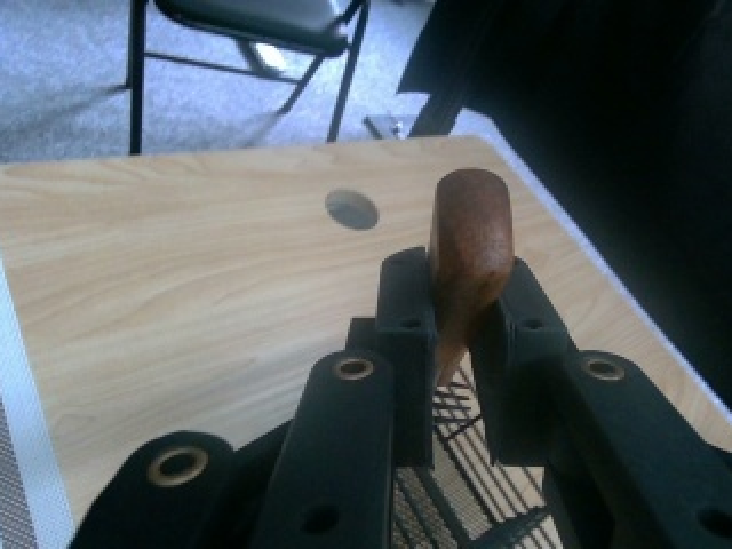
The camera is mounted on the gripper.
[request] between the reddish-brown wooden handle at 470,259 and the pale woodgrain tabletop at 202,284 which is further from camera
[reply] The pale woodgrain tabletop.
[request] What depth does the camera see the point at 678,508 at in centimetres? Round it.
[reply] ~5 centimeters.
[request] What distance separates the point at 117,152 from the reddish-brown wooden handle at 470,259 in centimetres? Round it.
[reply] ~131 centimeters.
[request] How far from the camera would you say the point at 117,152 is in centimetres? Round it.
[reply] ~121 centimeters.
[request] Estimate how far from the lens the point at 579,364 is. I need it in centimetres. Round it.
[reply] ~7 centimeters.
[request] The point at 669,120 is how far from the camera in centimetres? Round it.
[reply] ~118 centimeters.
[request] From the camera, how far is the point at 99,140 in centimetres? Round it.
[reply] ~121 centimeters.
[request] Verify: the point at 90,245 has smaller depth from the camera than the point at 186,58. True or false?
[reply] True.
